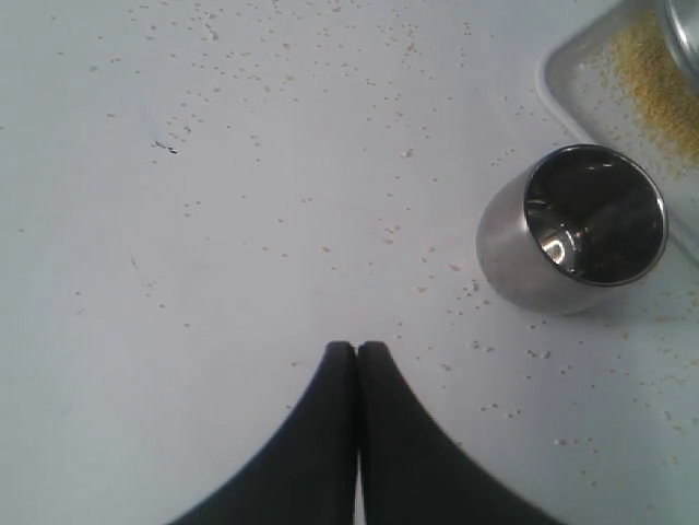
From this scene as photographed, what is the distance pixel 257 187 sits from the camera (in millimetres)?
321

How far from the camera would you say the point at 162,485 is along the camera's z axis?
0.267m

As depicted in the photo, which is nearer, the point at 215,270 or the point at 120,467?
the point at 120,467

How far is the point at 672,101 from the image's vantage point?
358 millimetres

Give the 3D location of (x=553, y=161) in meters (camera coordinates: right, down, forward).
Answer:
(0.097, -0.037, 0.257)

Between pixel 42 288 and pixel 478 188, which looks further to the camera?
pixel 478 188

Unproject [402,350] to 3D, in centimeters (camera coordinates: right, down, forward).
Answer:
(3.0, 6.2, 29.8)

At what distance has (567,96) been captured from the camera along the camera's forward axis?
358mm

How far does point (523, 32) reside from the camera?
0.374 m

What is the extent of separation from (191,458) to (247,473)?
226mm

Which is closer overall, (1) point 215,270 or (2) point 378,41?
(1) point 215,270

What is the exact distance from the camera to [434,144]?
341 millimetres

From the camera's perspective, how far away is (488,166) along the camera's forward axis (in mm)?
339

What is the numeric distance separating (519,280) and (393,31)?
0.194 meters

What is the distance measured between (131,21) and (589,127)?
0.303m

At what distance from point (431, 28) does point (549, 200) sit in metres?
0.150

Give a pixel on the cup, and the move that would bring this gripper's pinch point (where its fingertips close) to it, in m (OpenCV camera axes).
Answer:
[573,230], offset (0.127, -0.036, 0.188)

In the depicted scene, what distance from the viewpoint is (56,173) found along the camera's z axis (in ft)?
1.024
